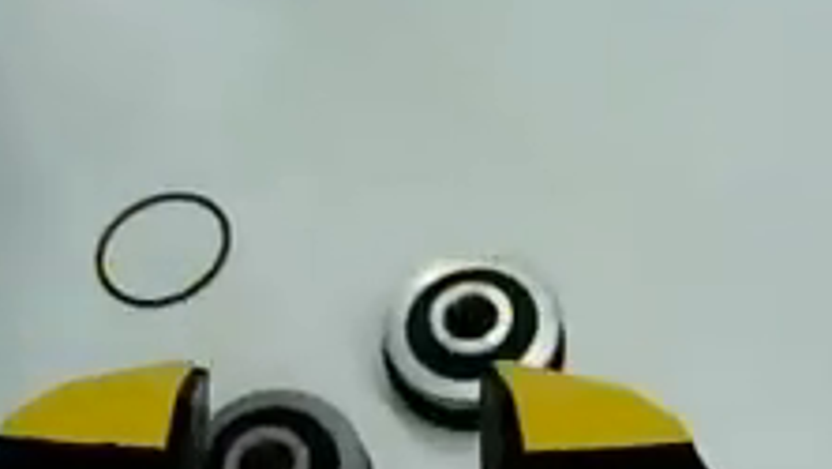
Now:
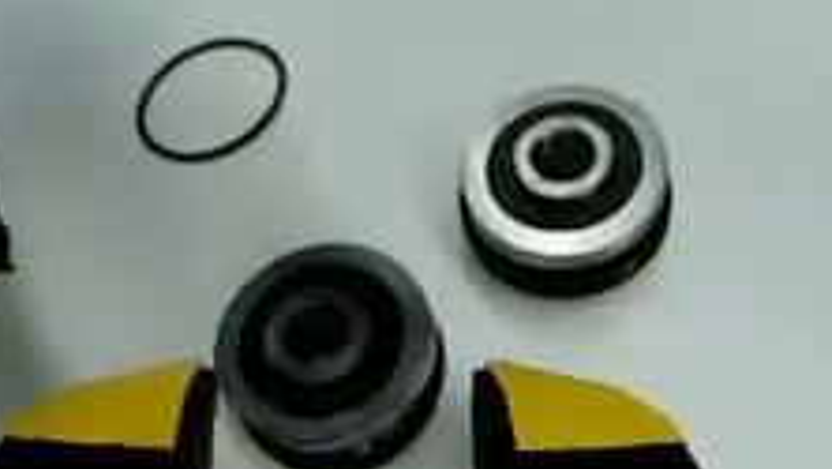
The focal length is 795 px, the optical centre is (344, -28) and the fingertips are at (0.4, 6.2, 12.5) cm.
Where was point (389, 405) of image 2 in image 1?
out of view
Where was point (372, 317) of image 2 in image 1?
[313, 451]
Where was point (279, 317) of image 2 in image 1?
[234, 450]
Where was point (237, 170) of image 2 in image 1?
[189, 315]
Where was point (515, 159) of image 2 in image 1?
[430, 319]
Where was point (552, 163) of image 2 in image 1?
[462, 323]
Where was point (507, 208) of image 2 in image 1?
[424, 360]
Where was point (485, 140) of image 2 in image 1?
[405, 300]
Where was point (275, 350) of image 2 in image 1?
out of view
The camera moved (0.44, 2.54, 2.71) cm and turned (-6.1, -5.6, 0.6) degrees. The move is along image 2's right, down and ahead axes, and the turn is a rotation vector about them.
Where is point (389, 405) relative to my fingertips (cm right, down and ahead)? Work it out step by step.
Same point in image 1: out of view, so can't triangulate
Depth ≈ 12.3 cm
Right of the camera ≈ 0.8 cm
Down from the camera ≈ 7.5 cm
From the fingertips = (right, down, depth) − fingertips = (0.8, 7.5, 12.3) − (0.4, 6.2, 12.5) = (0.4, 1.3, -0.2) cm
Between the fingers? maybe
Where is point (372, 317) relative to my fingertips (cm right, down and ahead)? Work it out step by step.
Same point in image 1: (313, 451)
Lens distortion: too large to triangulate
Depth ≈ 13.5 cm
Right of the camera ≈ 0.5 cm
Down from the camera ≈ 6.3 cm
From the fingertips = (right, down, depth) − fingertips = (0.5, 6.3, 13.5) − (0.4, 6.2, 12.5) = (0.1, 0.1, 1.0) cm
Between the fingers? maybe
